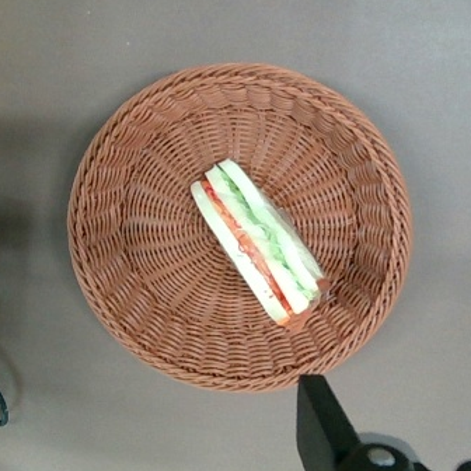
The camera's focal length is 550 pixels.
To align with the gripper, the basket seen at <156, 275> must be shifted in the image frame to the right.
In this photo, the way the basket seen at <156, 275> must go, left or right, to reach the sandwich seen at <283, 275> is right.
